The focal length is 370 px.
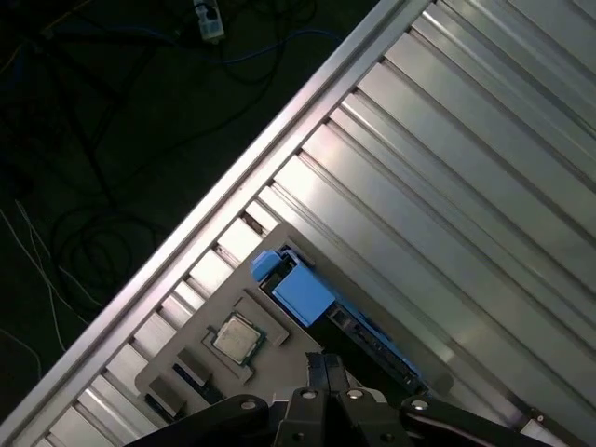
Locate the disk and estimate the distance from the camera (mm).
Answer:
(303, 293), 187 mm

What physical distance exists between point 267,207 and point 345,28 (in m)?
1.059

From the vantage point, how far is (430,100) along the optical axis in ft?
1.148

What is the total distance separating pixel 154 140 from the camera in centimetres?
117.4

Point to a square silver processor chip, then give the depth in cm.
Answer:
(237, 338), 32.5 cm

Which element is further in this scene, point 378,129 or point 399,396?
point 378,129

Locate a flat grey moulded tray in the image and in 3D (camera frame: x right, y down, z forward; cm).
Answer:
[234,293], at (-5.9, 6.0, 33.8)

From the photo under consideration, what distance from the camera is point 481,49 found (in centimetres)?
35.0

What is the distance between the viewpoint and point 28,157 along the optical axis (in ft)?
3.921

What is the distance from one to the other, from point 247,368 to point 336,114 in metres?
0.249

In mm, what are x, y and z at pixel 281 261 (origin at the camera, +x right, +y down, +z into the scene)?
(-8, 16, 183)

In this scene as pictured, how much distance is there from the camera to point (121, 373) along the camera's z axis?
346 mm

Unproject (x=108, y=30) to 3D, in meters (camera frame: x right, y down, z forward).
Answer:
(-0.616, -0.645, 1.183)

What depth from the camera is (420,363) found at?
33.6cm

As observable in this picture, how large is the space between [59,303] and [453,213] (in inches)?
50.69

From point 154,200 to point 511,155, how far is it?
1.058 m

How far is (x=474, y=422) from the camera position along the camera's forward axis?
0.320 ft

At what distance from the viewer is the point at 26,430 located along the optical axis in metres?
0.347

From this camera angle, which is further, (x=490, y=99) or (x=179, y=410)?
(x=490, y=99)

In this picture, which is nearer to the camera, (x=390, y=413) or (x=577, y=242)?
(x=390, y=413)
